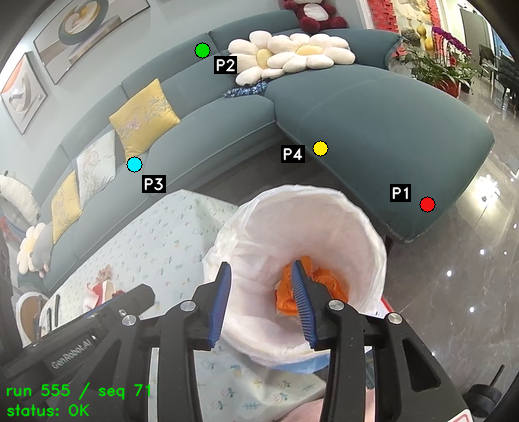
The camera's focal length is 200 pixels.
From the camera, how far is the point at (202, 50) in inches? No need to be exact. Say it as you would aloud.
forty inches

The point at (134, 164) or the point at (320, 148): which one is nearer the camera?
the point at (320, 148)

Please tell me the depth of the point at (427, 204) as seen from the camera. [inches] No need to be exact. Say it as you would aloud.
thirteen inches

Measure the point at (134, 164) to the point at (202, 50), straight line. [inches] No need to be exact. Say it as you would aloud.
thirty-seven inches

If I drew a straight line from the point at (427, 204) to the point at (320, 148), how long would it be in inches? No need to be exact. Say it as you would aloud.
fourteen inches

